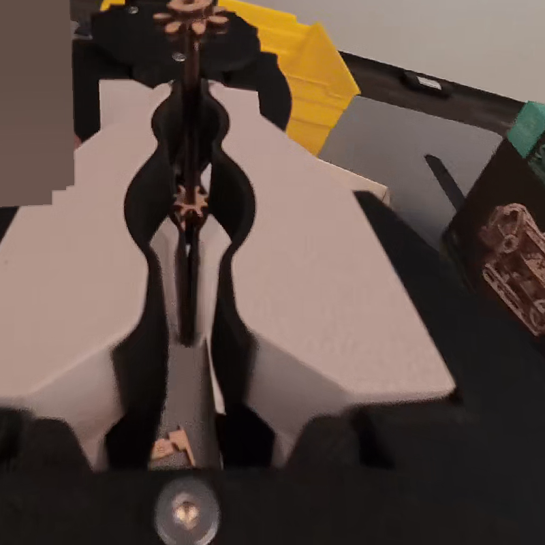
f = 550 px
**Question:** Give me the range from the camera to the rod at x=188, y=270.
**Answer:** around 0.153 metres

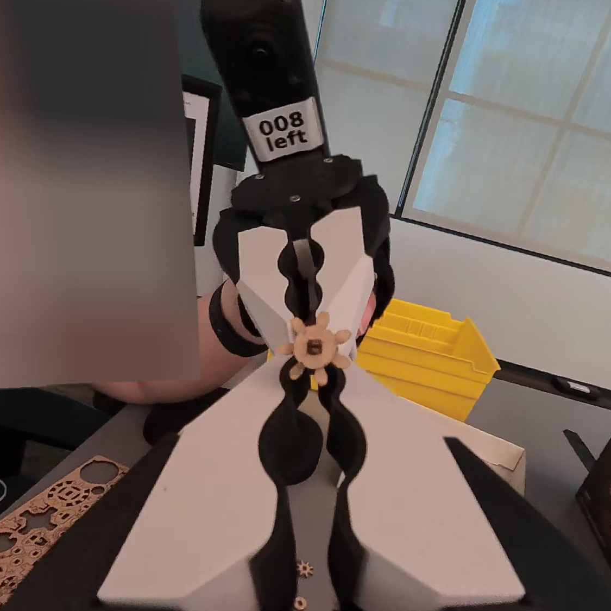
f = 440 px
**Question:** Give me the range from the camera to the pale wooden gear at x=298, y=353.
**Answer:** around 0.115 metres

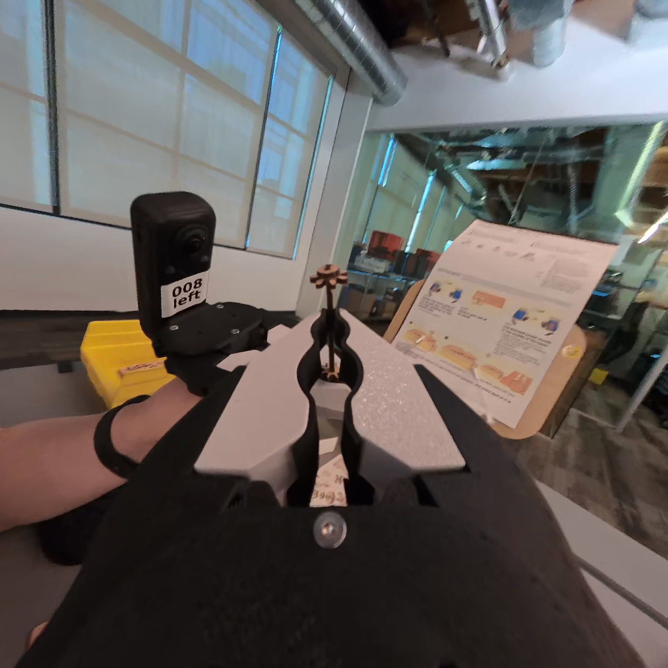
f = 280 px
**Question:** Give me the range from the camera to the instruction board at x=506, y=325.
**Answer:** around 0.541 metres

